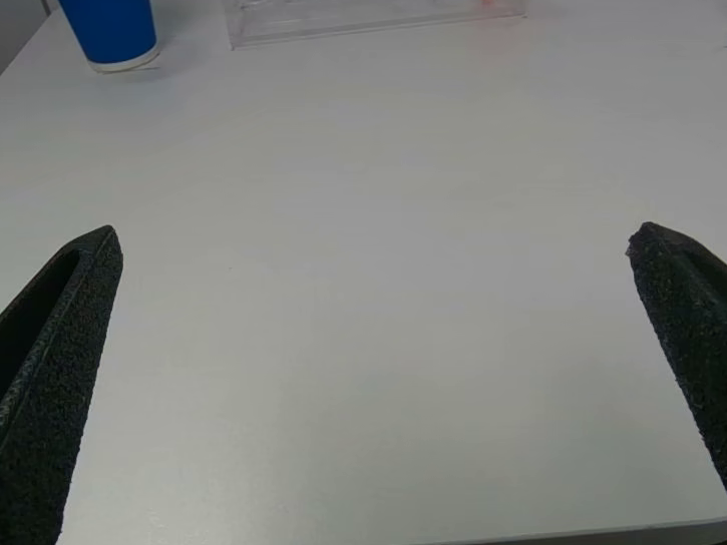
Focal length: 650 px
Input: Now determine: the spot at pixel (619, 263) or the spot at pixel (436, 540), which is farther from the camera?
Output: The spot at pixel (619, 263).
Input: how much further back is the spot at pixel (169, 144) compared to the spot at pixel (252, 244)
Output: 83 millimetres.
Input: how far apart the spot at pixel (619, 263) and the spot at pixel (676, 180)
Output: 77 millimetres.
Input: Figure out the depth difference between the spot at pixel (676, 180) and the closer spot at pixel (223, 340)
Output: 60 millimetres.
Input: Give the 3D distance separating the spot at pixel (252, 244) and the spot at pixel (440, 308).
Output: 105 millimetres.
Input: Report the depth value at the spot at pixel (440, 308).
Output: 289 millimetres.
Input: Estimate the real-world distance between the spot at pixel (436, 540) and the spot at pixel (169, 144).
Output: 304 millimetres.
